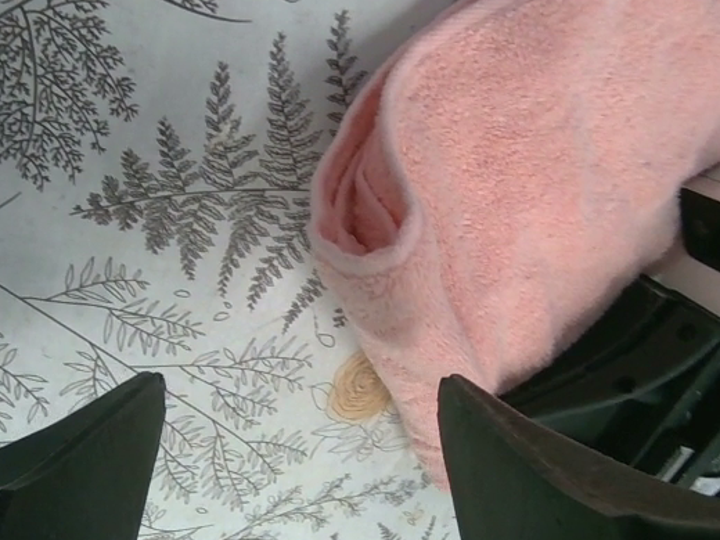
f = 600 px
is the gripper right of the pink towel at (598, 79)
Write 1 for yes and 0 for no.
0
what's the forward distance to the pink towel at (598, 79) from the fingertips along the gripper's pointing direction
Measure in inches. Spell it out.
four inches
